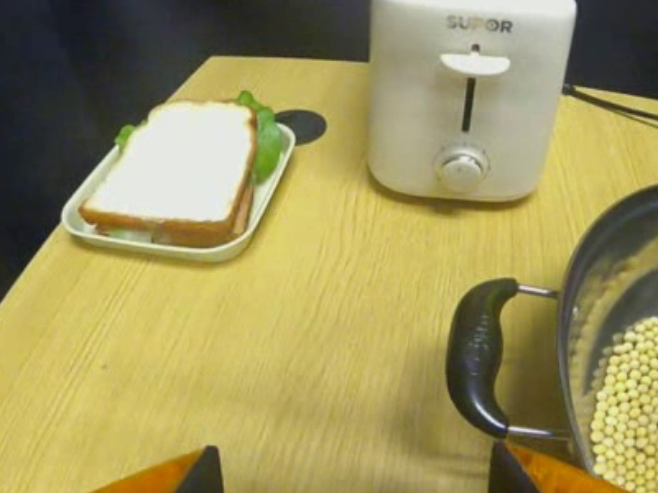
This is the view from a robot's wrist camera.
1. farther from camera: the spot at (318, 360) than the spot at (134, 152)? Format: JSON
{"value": false}
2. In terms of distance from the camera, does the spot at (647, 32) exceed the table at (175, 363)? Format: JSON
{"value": true}
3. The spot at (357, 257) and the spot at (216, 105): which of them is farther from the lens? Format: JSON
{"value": "spot at (216, 105)"}
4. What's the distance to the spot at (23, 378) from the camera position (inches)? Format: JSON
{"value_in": 9.7}
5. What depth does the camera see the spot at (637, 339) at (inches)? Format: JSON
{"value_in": 10.0}
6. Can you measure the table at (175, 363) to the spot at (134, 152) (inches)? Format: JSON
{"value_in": 6.6}
